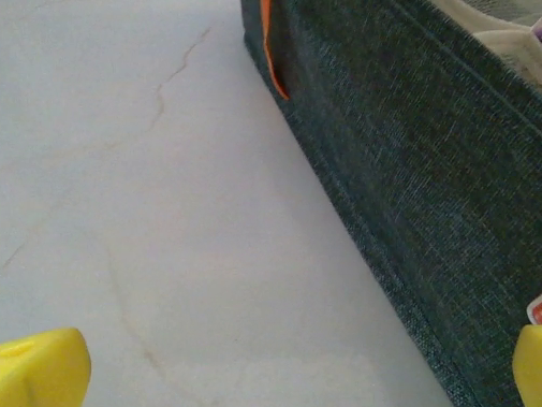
Can you tell how far the surface at (x=316, y=397) is from the camera, in centimeters?
Answer:
15.5 centimetres.
Does the surface at (x=193, y=40) appear closer to the camera than the surface at (x=286, y=1) in this picture?
Answer:
No.
Camera distance of the surface at (x=327, y=351), in centimeters?
Answer:
16.4 centimetres.
Compare the surface at (x=20, y=180) with the surface at (x=218, y=305): which one is closer to the camera?
Answer:
The surface at (x=218, y=305).
